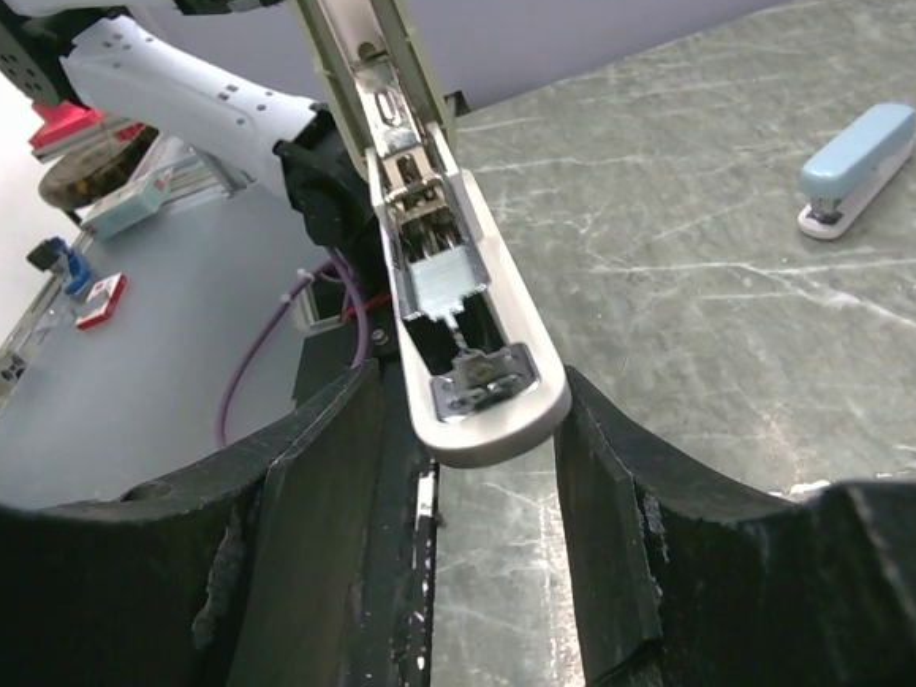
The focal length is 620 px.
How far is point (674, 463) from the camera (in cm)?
8.7
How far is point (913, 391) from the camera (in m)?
0.321
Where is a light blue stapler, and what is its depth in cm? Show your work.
Position in the image: (848, 171)
Opposite edges: (799, 227), (905, 106)
Apparent span = √((905 - 799)² + (227 - 106)²) = 161 px
Real span ≈ 10.4 cm
Depth = focal length · real span / apparent span = 620 · 10.4 / 161 = 40.0 cm
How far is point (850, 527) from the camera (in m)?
0.033
